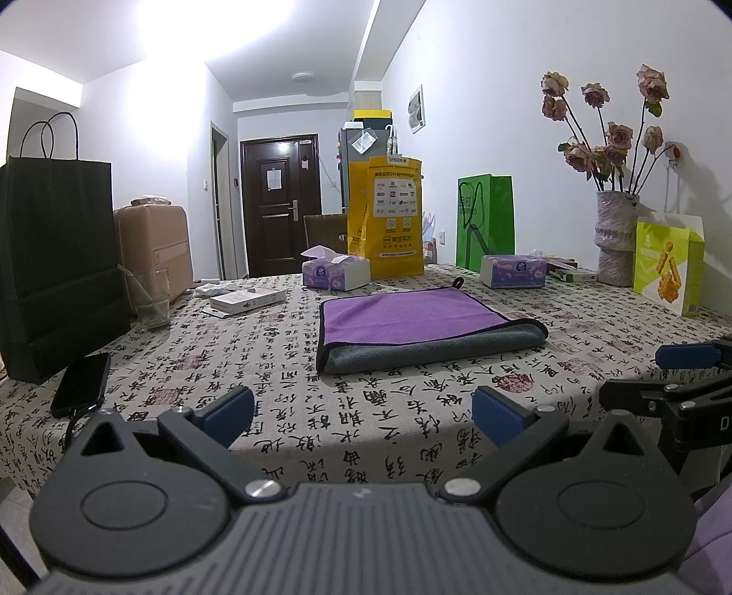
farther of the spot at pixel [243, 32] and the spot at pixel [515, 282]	the spot at pixel [243, 32]
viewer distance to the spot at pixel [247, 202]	472.2 centimeters
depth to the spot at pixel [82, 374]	33.3 centimeters
